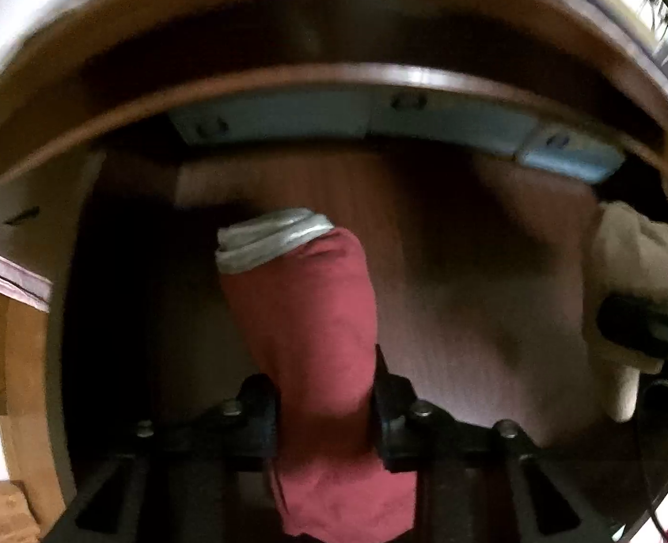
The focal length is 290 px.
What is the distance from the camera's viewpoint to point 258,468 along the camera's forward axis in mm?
60

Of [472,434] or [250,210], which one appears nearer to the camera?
[472,434]

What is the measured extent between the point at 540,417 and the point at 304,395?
0.17 m

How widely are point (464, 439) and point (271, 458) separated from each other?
0.165 ft

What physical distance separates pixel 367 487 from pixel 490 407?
0.357 feet

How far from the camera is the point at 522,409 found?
0.14 metres

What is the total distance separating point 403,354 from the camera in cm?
15.5

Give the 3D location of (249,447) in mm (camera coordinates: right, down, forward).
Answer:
(-21, 44, 62)

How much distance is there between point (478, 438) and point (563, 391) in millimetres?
159

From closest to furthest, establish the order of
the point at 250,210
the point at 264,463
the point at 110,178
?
the point at 264,463
the point at 110,178
the point at 250,210

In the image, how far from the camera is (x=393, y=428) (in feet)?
0.22

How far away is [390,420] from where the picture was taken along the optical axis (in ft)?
0.23

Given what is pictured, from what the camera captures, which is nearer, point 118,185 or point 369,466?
point 369,466

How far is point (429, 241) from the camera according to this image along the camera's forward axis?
17.5 cm

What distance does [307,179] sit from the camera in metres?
0.19

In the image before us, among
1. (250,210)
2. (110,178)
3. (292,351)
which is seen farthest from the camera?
(250,210)

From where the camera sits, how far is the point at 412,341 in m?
0.16

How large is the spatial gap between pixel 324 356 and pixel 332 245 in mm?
35

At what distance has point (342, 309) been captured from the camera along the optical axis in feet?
0.28

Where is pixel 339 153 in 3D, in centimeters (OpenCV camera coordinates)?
(0.4, -8.3, 19.3)

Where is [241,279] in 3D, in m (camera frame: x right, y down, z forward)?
(-0.030, 0.002, 0.092)
